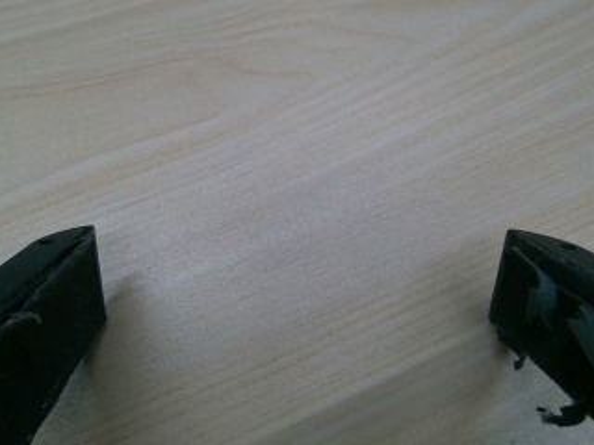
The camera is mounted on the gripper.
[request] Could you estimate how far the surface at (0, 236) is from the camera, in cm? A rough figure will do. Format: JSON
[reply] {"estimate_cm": 10}
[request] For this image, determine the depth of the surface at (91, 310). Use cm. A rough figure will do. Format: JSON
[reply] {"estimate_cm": 8}
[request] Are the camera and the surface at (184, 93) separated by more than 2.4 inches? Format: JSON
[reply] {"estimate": true}
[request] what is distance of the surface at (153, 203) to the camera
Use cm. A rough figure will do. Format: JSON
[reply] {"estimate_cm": 11}
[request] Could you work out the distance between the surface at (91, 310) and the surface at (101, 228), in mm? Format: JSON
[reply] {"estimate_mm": 33}
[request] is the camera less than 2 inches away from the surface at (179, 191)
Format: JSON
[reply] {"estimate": false}
